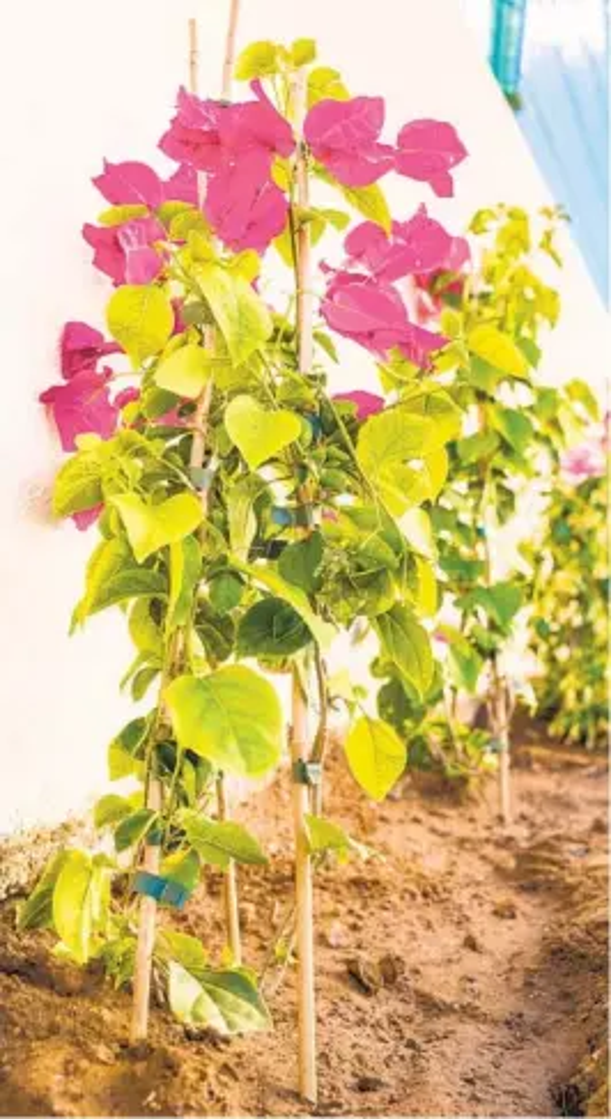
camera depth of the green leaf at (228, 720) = 1.36 meters
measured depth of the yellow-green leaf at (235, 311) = 1.40 meters
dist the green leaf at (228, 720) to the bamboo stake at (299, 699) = 0.18 meters
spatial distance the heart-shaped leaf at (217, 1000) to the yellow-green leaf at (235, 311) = 0.52 meters
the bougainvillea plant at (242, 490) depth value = 1.48 meters
